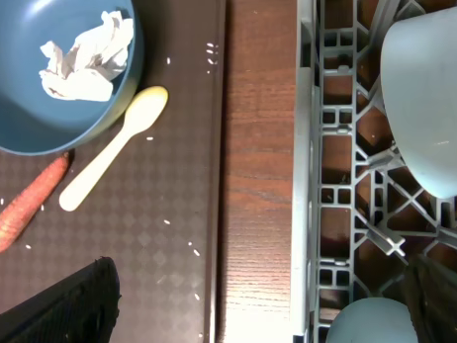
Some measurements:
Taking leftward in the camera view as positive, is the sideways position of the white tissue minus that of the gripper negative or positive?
Positive.
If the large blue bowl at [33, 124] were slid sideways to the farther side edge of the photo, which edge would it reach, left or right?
Right.
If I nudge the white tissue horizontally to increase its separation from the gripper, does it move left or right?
Left.
